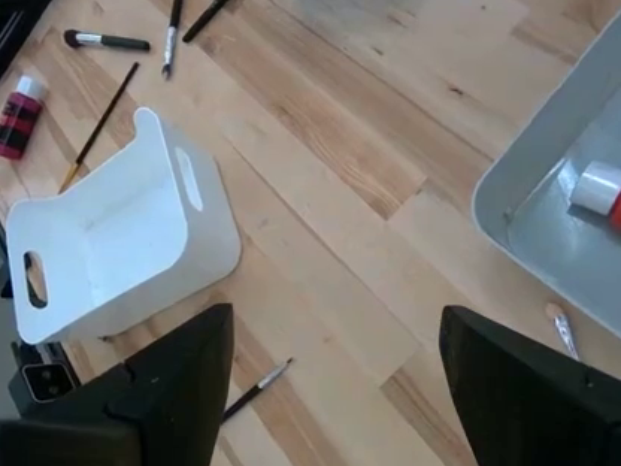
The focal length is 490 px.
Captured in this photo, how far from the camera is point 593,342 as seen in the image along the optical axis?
0.946 ft

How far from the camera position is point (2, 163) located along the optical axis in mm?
600

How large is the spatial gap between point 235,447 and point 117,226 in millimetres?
247

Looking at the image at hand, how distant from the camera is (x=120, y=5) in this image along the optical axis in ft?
1.816

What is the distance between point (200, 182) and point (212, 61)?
14.5 centimetres

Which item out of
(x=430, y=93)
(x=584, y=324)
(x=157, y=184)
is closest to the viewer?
(x=584, y=324)

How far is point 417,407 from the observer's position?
12.78 inches

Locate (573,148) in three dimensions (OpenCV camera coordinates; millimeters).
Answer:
(167, -54, 314)

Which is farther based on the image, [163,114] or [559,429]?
[163,114]

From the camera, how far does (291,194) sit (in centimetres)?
40.1

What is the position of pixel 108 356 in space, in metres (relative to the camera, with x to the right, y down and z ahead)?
(-0.195, 0.119, 0.457)

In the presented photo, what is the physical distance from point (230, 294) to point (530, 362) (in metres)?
0.349

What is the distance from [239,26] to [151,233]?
21.6cm

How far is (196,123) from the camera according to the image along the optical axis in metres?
0.465

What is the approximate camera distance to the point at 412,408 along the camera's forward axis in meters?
0.326

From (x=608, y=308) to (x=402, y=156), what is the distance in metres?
0.166

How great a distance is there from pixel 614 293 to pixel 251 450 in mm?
274

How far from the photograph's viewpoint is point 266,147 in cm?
42.2

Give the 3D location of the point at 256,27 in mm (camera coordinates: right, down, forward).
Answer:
(-51, -192, 455)

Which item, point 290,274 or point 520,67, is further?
point 290,274

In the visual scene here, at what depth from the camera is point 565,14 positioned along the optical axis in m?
0.334

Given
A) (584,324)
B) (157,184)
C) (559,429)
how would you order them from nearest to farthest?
(559,429)
(584,324)
(157,184)

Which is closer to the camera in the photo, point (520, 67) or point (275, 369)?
point (520, 67)
